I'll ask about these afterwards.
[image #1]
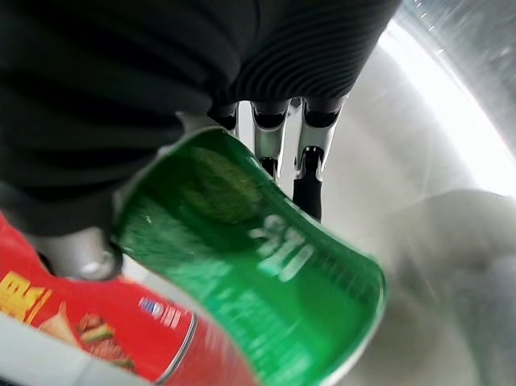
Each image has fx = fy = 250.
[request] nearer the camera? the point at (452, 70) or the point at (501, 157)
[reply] point at (501, 157)
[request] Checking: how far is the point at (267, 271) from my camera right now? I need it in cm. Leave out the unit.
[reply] 6.7
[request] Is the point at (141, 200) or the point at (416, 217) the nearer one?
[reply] point at (141, 200)
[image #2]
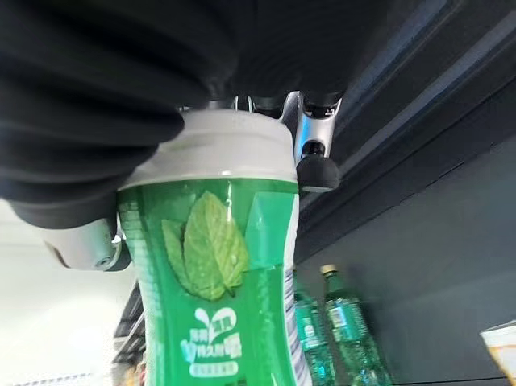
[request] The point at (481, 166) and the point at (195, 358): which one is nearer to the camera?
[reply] point at (195, 358)
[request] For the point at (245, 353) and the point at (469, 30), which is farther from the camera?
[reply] point at (469, 30)
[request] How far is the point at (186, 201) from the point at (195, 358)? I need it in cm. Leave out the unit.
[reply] 4.3
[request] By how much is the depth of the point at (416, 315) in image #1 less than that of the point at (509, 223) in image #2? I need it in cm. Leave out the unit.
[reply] 14.3
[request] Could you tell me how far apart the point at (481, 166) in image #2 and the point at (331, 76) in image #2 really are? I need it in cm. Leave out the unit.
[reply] 38.6
